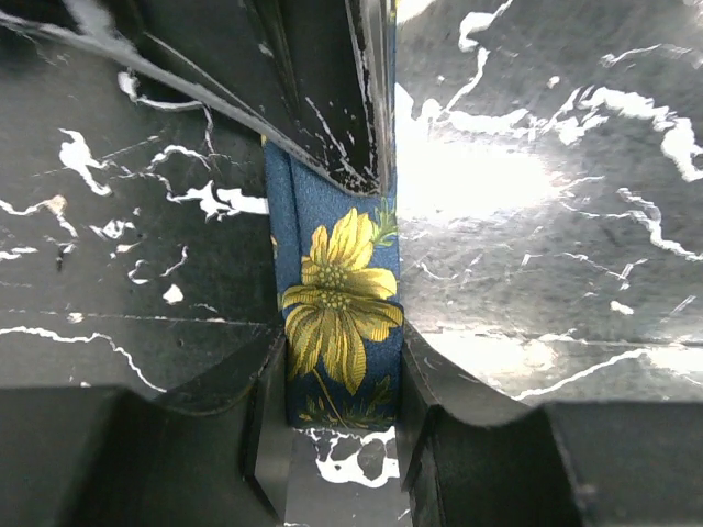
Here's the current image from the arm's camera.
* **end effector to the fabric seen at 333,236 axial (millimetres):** 5
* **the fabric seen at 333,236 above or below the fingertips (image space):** above
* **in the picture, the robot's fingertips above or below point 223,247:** below
